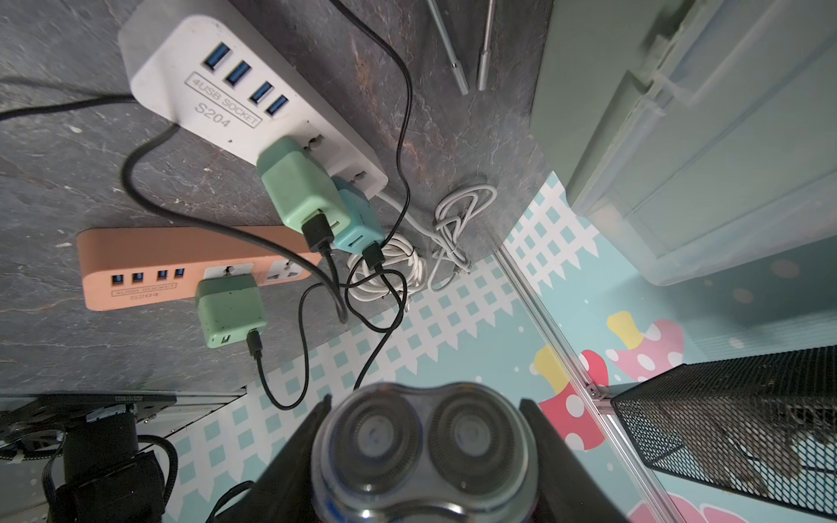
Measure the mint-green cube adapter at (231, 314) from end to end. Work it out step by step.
Physical size: about 5.0 cm
Opposite edges: (222, 277), (238, 341)
Apparent size = sqrt((238 - 222)^2 + (341 - 277)^2) = 66 px
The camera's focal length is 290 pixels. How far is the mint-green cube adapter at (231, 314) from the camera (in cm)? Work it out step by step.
Depth = focal length * physical size / apparent size = 290 * 5.0 / 66 = 22.0 cm
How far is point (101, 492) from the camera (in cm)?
33.3
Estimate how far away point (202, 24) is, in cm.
11.1
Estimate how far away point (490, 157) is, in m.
0.37
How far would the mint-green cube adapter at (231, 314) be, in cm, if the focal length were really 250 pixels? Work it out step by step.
Depth = focal length * physical size / apparent size = 250 * 5.0 / 66 = 18.9 cm
